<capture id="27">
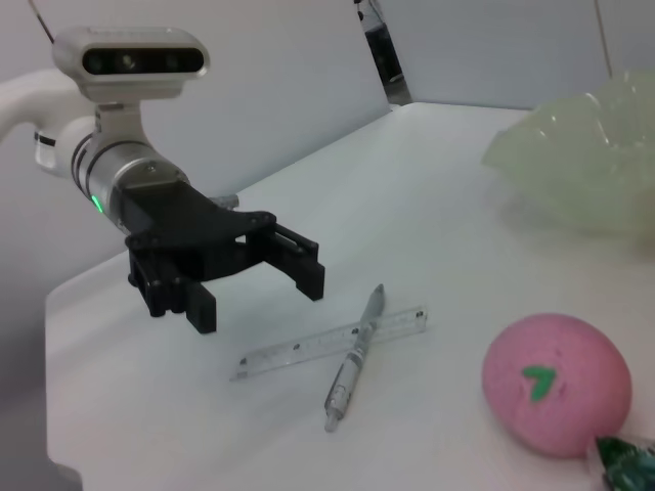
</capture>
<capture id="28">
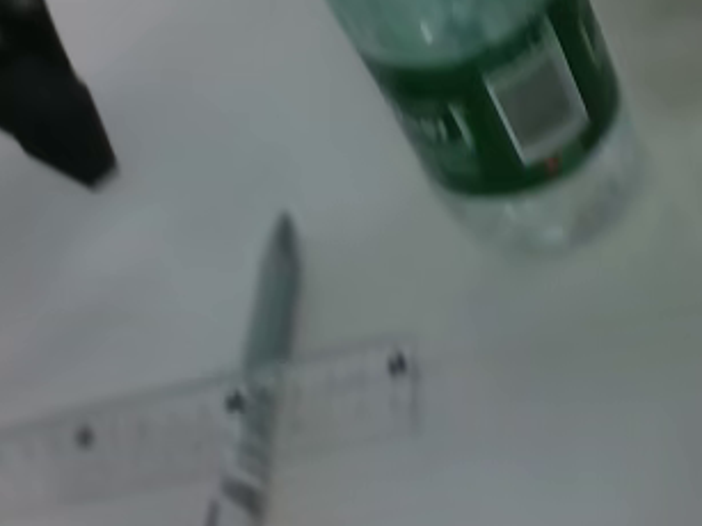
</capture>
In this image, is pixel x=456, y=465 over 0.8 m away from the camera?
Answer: Nope
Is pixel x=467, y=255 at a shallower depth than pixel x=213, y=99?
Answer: Yep
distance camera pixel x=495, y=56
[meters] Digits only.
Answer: 0.323
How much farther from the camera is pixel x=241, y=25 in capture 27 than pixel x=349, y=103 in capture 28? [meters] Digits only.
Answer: 0.386
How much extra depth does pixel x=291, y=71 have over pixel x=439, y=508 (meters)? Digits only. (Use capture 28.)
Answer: 0.114
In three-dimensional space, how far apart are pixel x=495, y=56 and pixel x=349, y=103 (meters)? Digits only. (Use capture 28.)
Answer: 0.130
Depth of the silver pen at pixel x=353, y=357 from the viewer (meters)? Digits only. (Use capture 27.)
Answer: 0.424
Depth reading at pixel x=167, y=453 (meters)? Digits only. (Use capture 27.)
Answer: 0.423
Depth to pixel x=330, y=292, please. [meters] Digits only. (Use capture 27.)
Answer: 0.533
